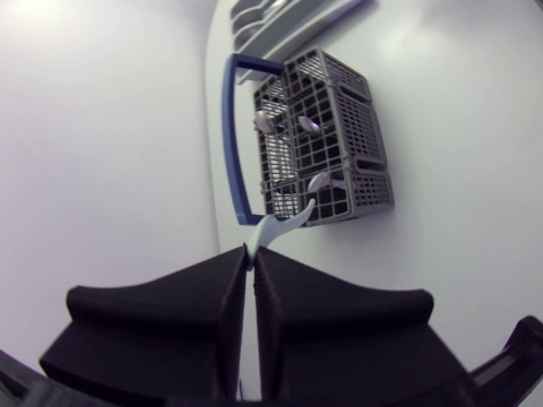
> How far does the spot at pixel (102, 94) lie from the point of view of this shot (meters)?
0.583 meters
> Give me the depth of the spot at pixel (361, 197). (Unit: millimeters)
284 millimeters
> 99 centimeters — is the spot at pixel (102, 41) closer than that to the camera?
yes
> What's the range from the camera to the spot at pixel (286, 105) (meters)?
0.329 meters
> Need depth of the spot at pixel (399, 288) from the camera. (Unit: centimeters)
32.5 centimeters
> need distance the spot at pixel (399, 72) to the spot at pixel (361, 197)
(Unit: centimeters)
20.3 centimeters
